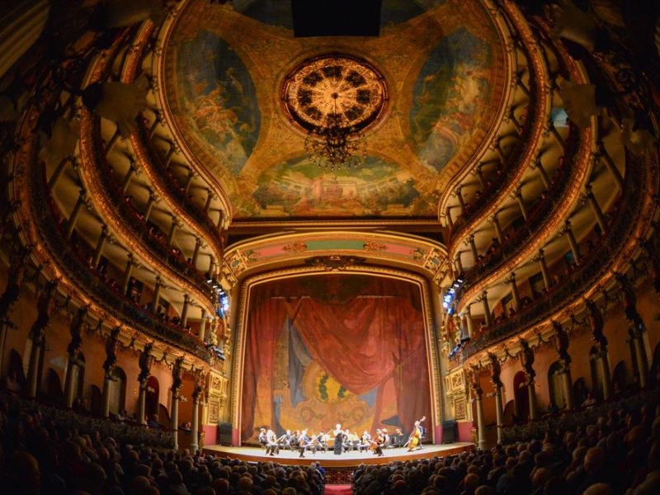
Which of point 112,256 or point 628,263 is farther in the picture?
point 112,256

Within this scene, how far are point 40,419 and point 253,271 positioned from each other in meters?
20.0

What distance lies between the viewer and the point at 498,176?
19527 mm

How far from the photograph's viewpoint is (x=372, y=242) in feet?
88.6

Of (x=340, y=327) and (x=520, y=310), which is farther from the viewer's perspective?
(x=340, y=327)

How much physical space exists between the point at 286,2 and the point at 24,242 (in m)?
11.5

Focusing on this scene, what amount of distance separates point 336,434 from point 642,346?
1445cm

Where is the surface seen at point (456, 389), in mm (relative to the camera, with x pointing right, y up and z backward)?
(6020, -6762, -24736)

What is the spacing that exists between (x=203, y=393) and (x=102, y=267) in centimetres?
785

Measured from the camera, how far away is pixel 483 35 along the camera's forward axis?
17.2 meters

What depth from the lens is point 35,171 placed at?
34.6 feet

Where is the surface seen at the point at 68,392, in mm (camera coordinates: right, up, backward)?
(-6368, -3520, -12806)

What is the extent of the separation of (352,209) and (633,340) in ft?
50.5

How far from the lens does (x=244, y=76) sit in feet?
65.4

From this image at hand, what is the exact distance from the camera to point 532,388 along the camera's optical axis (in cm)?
1621

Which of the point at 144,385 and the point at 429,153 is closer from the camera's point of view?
the point at 144,385

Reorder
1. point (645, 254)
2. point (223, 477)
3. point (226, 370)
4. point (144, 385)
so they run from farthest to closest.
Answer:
1. point (226, 370)
2. point (144, 385)
3. point (645, 254)
4. point (223, 477)

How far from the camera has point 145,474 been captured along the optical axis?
628 cm

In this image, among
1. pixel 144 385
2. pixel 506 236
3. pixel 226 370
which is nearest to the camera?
pixel 144 385

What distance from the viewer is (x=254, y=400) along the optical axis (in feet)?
87.3

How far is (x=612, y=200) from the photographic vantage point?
16.6 m

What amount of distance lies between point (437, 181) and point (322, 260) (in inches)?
319

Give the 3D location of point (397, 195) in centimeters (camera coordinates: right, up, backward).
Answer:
(326, 250, -2526)
